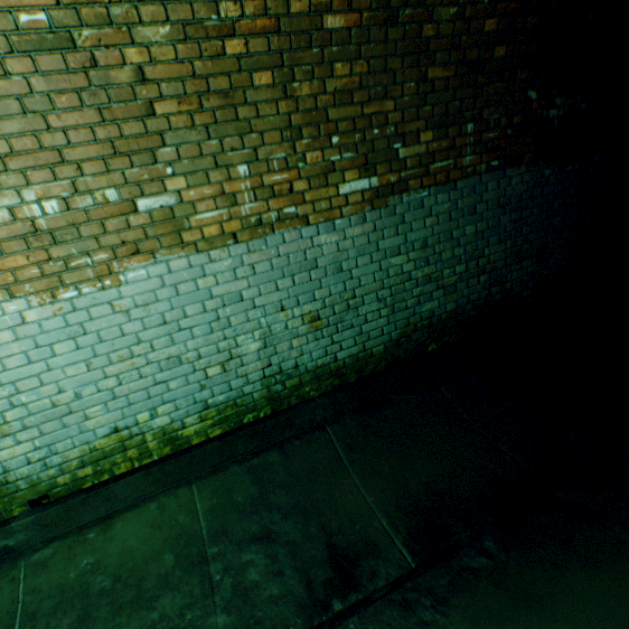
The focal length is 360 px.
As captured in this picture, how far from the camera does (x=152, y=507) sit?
284 centimetres

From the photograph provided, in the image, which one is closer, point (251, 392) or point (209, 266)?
point (209, 266)

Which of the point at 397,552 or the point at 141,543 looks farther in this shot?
the point at 141,543

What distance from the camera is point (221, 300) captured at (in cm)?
294

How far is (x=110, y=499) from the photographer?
2837mm

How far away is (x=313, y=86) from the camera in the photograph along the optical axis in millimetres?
2753

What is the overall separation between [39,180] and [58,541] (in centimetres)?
261

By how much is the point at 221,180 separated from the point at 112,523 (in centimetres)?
279

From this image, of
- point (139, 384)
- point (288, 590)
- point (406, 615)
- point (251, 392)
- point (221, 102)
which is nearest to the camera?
point (406, 615)

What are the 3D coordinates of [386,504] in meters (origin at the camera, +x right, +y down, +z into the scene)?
(0.57, 1.49, 2.74)

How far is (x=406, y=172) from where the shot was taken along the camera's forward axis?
329cm

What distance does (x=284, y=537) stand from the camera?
2618 millimetres

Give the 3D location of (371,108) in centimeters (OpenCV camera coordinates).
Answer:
(46, -168, 299)

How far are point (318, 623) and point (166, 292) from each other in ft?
8.01

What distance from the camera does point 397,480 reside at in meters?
2.91

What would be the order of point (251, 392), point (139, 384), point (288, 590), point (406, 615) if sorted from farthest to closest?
point (251, 392)
point (139, 384)
point (288, 590)
point (406, 615)

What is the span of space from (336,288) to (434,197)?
1.30 meters

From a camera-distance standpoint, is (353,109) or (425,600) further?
(353,109)

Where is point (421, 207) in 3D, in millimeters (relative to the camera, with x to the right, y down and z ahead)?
(1015, -1007, 3434)

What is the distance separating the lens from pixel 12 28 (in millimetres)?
1989

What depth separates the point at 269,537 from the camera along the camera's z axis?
2.64m

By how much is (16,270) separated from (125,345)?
83cm

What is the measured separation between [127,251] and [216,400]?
54.8 inches
